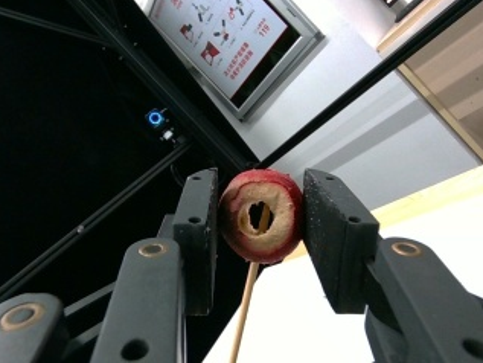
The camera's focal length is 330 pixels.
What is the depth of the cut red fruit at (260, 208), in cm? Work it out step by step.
Real size ≈ 3.0 cm
Opposite edges: (260, 170), (260, 263)
Size in pixels = 263 − 170 = 93 px
Depth = focal length × real size ÷ size in pixels = 330 × 3.0 ÷ 93 = 10.6 cm
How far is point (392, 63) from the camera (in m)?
1.018
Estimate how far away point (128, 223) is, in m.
1.390
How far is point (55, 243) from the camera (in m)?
1.203
